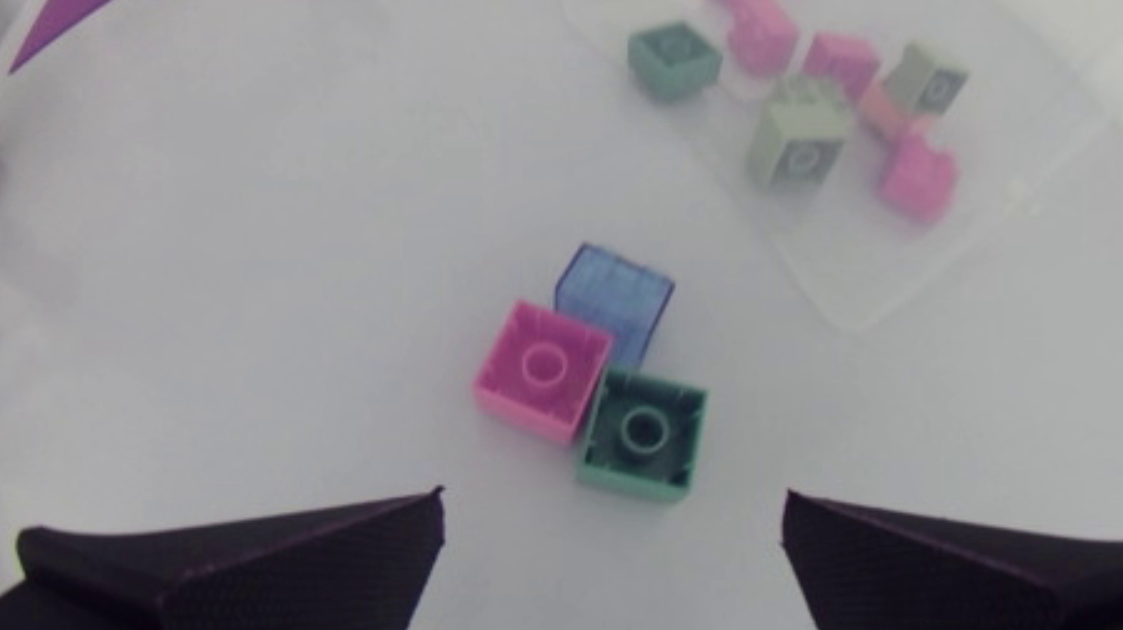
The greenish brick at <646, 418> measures 3.2 centimetres across.
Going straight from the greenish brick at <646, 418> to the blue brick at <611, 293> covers 3.8 centimetres.
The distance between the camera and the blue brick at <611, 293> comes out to 16.6 centimetres.
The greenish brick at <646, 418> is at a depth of 16.4 centimetres.
